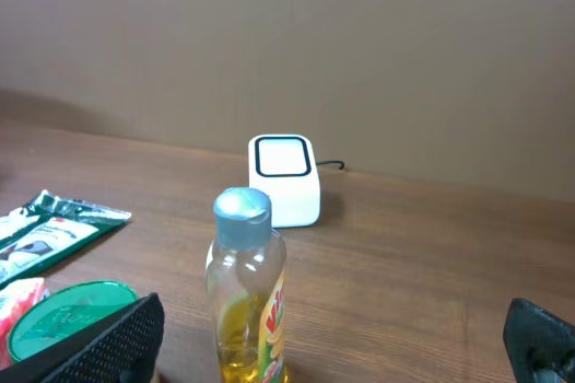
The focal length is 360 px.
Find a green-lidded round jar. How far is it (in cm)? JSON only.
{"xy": [86, 301], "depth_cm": 22.4}
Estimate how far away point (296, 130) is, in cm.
63.7
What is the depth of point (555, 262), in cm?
43.3
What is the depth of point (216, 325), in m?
0.215
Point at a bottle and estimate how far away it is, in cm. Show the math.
Pixel: (246, 257)
Edges: (207, 286), (282, 284)
Apparent span = sqrt((282 - 207)^2 + (286 - 284)^2) = 75 px
Actual span: about 4.3 cm
Distance = focal length * actual span / apparent span = 360 * 4.3 / 75 = 20.6 cm
